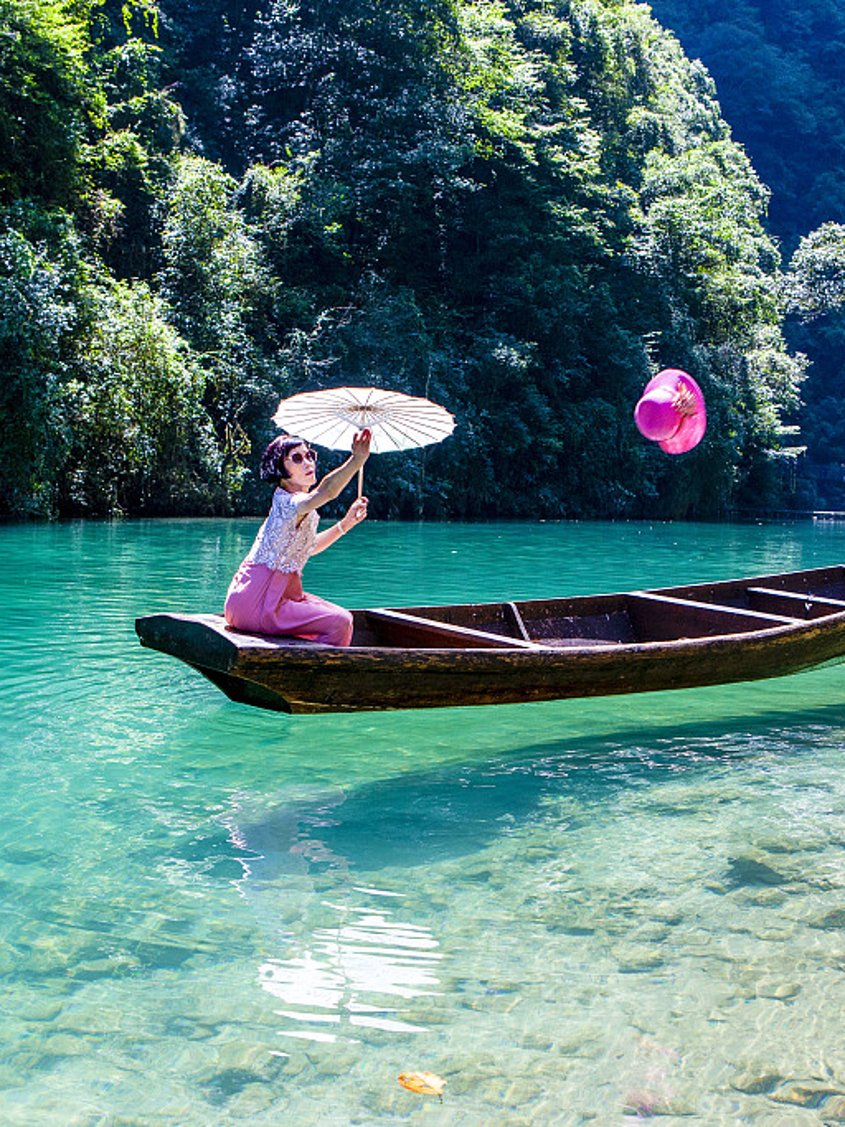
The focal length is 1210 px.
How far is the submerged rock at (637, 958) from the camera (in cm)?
343.4
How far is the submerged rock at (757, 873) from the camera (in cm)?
415.6
